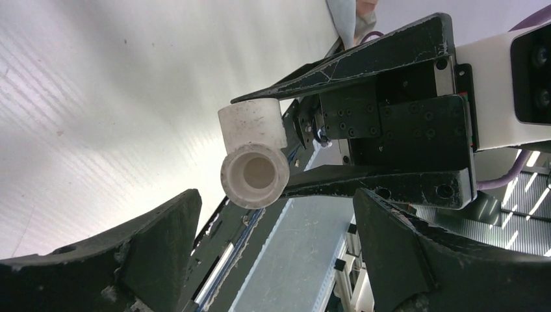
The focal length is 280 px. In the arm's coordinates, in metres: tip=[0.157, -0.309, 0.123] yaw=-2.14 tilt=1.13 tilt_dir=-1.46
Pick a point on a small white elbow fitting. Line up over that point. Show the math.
Small white elbow fitting: pixel (255, 165)
Going straight down, the gripper lands at: (143, 160)
Error right in the picture ≈ -0.002 m
Error up in the picture ≈ 0.014 m
Picture right, in the arm's axes = (cos(yaw), sin(yaw)) = (cos(-2.14), sin(-2.14)) = (-0.539, -0.842)
Picture up, in the arm's axes = (-sin(yaw), cos(yaw)) = (0.842, -0.539)
Move = error right × picture right + error up × picture up = -0.002 × (-0.539, -0.842) + 0.014 × (0.842, -0.539) = (0.013, -0.006) m
Target = tip + move = (0.157, -0.309) + (0.013, -0.006) = (0.170, -0.315) m
Distance to move = √(0.013² + (-0.006)²) = 0.014 m
Already lined up (within 0.02 m)? 0.014 < 0.02, so yes
